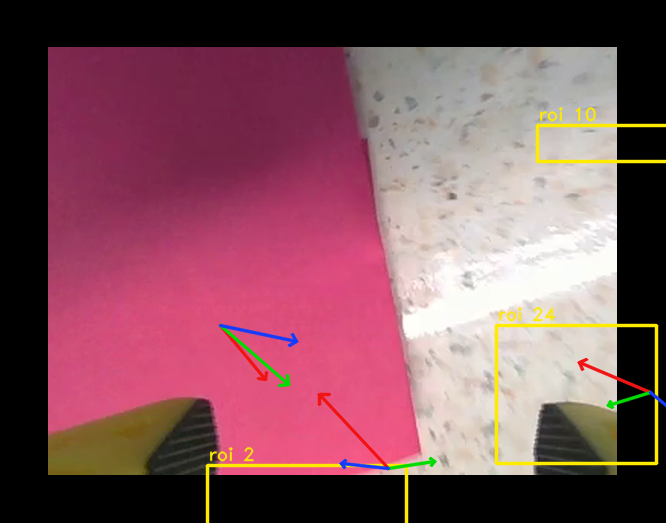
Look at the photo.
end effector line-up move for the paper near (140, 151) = 2.4 inches to the left, 0.7 inches up
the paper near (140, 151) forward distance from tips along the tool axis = 2.8 inches
